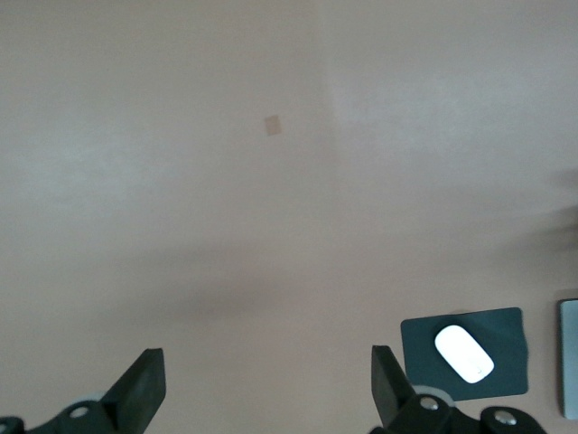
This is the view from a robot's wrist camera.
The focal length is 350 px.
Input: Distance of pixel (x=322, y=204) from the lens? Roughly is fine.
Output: 582 mm
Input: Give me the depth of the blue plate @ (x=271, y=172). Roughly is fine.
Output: The camera can't see the blue plate from here.
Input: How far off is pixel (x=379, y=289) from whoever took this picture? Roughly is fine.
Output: 595 mm
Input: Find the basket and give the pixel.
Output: I can't find the basket in this picture.
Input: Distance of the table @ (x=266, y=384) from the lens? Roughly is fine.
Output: 628 mm
